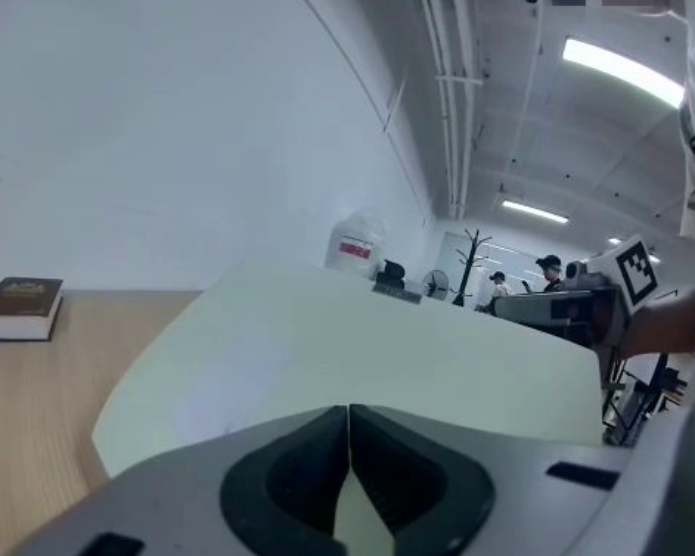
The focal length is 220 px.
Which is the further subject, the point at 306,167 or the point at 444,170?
the point at 444,170

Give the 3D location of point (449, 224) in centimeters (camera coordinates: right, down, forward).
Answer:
(228.7, -121.2, 472.4)

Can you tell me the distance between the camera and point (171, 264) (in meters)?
0.62

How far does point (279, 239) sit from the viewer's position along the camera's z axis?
1038 millimetres

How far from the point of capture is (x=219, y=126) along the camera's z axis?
2.024 feet

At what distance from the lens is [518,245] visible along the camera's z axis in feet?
13.37

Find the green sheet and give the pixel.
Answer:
[356,356]

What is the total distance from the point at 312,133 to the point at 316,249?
25.35 inches

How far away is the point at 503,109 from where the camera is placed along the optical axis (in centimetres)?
237.3

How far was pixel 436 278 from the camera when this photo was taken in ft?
14.73

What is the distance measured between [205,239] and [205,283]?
0.550ft

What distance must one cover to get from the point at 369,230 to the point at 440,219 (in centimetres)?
409.8

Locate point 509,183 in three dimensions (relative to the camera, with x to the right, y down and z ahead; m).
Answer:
(3.268, -1.943, 3.774)

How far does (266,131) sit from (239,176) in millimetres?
224

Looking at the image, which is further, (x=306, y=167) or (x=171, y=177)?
(x=306, y=167)

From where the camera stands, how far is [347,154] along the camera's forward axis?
51.76 inches

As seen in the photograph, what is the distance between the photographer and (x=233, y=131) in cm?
67.2

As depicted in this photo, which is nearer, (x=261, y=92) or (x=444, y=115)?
(x=261, y=92)
